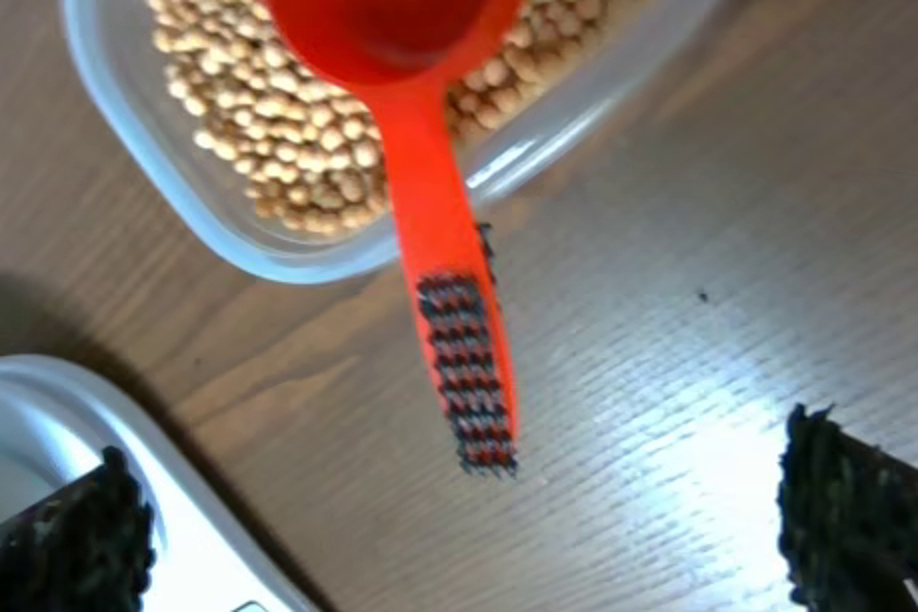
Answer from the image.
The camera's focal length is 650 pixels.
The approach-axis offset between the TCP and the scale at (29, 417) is 14.5 centimetres.
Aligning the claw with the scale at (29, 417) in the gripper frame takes 17.3 centimetres to the left and 9.7 centimetres down.
